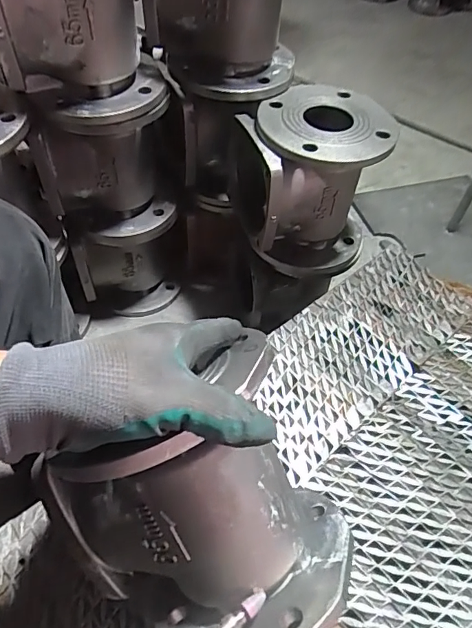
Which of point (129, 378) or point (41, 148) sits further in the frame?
point (41, 148)

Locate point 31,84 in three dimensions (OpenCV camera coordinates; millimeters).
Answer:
(-271, -306, 641)

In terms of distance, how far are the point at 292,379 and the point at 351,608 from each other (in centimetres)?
26.1

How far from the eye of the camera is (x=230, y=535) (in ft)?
1.106

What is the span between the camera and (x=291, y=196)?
65.8 centimetres

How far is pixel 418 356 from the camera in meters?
0.655

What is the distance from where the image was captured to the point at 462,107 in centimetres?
166.6

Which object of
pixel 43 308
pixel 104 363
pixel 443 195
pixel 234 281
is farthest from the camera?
pixel 443 195

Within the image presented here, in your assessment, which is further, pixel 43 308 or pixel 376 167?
pixel 376 167

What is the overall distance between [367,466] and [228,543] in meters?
0.270

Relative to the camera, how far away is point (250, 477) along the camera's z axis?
13.51 inches

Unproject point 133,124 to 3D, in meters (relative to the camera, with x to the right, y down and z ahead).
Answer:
(-0.138, -0.256, 0.651)

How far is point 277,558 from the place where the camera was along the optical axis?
0.359m

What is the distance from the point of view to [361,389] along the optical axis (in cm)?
62.3

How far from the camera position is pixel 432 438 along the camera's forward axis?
0.585 meters

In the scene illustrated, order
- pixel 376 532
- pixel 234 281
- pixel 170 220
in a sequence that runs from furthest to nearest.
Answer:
pixel 234 281, pixel 170 220, pixel 376 532

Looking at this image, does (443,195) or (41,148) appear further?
(443,195)

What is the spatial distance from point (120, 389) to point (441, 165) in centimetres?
131.6

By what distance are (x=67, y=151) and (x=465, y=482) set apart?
2.284 feet

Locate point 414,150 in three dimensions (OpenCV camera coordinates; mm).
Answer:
(503, -460, 1360)

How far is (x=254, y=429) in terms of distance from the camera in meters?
0.279

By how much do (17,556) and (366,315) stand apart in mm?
520

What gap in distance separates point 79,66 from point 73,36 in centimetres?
3.5
